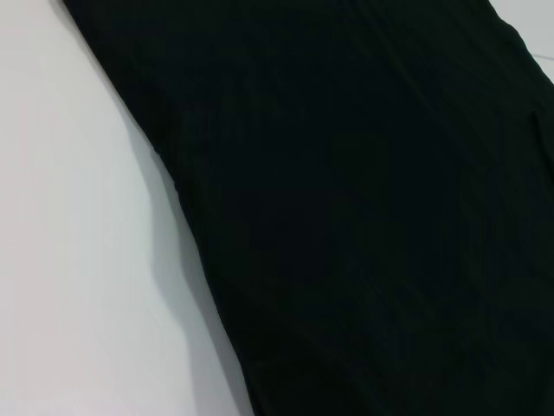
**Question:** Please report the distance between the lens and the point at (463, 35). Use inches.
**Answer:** about 22.5 in

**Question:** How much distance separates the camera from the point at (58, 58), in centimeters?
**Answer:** about 30.6 cm

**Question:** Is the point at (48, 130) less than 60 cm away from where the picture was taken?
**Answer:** yep

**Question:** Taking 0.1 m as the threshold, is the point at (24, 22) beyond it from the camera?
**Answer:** yep

